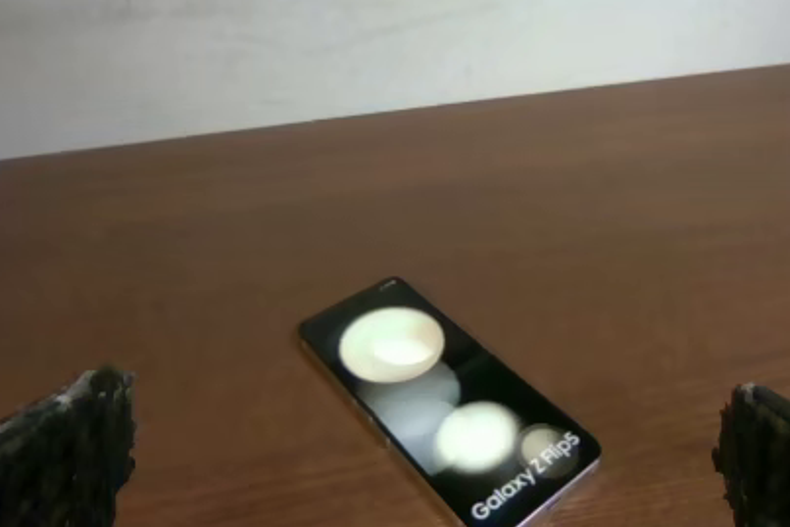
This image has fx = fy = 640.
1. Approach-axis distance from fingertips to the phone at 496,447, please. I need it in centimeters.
About 13.5 centimeters along the axis.
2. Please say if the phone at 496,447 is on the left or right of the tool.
Right, judging by the image.
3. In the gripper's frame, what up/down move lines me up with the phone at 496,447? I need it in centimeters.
Go 15.7 centimeters down.
